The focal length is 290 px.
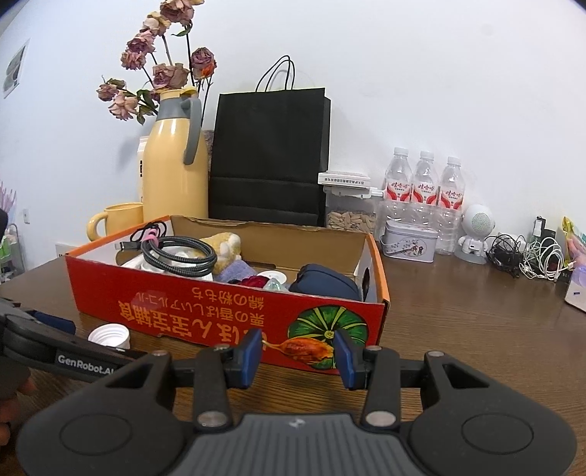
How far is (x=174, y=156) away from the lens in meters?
0.483

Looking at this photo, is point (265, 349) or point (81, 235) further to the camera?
point (81, 235)

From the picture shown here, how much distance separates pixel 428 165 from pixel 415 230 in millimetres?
181

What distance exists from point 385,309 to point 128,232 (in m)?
0.341

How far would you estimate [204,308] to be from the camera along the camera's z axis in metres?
0.212

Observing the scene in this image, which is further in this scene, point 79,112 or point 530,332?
point 79,112

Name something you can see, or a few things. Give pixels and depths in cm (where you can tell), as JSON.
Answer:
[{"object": "tissue pack", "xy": [585, 293]}, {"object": "tin", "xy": [408, 242], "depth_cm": 52.3}, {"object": "dark pouch", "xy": [323, 285], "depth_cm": 26.0}]

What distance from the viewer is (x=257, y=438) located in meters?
0.046

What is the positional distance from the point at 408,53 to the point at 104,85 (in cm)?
77.0

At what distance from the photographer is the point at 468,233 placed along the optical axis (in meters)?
0.568

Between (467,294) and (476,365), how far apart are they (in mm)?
196

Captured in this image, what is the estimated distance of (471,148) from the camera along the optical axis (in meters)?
0.564

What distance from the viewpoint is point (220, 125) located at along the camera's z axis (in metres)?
0.602

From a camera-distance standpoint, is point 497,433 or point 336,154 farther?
point 336,154

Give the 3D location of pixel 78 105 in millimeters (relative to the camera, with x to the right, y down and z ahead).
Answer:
(-859, -565, 818)

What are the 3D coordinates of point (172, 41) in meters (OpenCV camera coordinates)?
(-0.370, -0.622, 0.675)

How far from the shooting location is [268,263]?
438mm

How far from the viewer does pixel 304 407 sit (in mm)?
174
